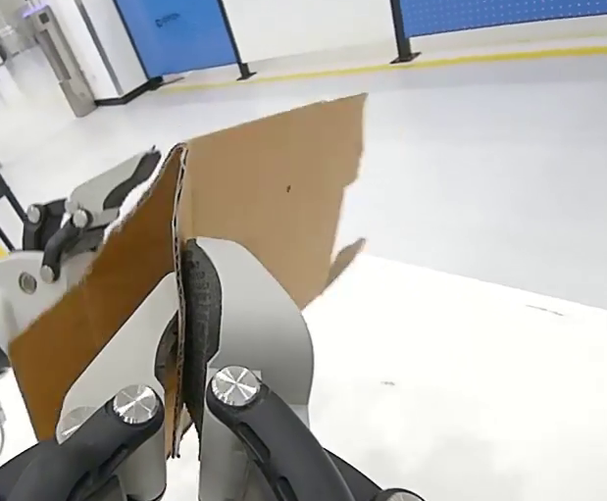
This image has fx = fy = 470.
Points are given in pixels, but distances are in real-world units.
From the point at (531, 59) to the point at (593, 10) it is 0.32 metres.
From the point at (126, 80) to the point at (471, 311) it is 4.24 metres.
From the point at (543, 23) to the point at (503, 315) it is 2.82 metres.
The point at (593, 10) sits 2.46 metres from the camera.
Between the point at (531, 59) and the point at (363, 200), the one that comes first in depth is the point at (363, 200).
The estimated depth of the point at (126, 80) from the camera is 4.00 metres.
